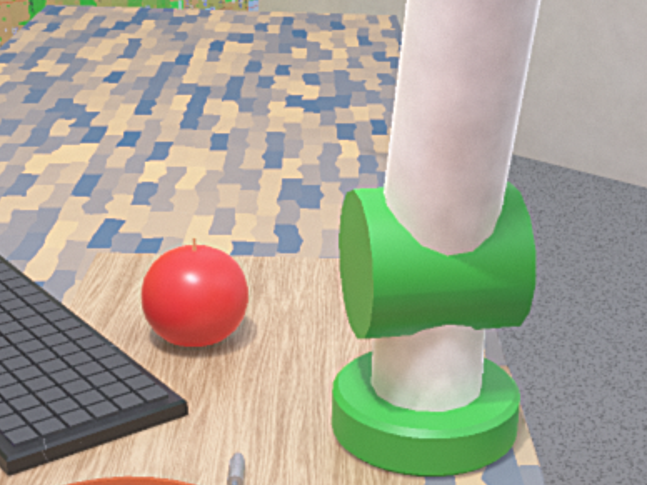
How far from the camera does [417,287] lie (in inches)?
29.32

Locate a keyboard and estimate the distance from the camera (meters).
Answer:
(7, 355), 0.899 meters

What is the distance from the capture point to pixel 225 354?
3.094 feet

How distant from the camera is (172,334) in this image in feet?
3.031

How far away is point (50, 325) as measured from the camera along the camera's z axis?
946mm

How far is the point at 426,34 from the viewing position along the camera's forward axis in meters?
0.669

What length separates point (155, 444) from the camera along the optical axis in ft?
2.693

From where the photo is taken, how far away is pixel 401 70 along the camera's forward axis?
70.8 centimetres
